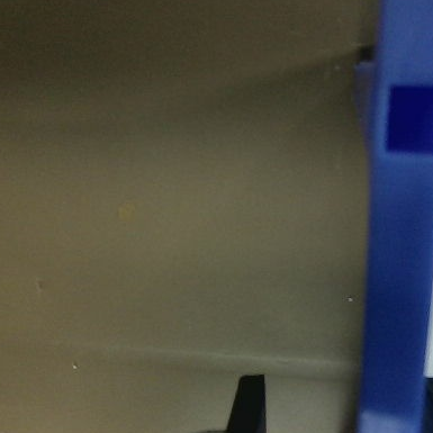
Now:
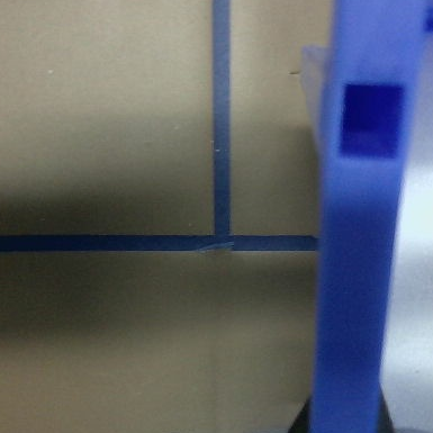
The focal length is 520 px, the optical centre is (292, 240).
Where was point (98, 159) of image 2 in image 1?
out of view
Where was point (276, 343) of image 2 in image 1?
out of view
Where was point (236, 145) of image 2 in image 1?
out of view
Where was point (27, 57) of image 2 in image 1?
out of view
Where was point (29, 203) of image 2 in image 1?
out of view
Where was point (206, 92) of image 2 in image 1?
out of view
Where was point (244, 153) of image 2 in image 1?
out of view
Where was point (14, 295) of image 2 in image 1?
out of view
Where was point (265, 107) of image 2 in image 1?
out of view
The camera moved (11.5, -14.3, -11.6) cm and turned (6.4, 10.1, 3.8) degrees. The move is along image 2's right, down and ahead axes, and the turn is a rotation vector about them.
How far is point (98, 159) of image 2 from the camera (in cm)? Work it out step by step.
Match in image 1: out of view, so can't triangulate
Depth by eye ≈ 30.1 cm
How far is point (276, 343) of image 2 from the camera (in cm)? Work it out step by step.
Match in image 1: out of view, so can't triangulate
Depth by eye ≈ 33.6 cm
